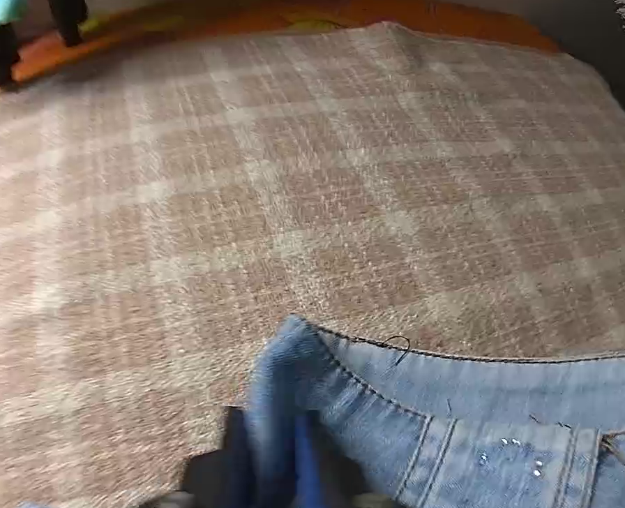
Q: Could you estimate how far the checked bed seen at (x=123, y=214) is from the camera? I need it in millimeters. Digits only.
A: 172
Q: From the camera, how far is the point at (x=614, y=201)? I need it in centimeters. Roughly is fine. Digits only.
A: 22
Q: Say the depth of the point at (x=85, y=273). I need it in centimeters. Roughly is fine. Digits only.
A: 16
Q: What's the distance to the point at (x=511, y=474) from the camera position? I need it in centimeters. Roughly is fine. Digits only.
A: 12
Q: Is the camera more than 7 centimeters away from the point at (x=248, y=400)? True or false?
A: true
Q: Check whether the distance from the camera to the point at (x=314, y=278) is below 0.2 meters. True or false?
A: true
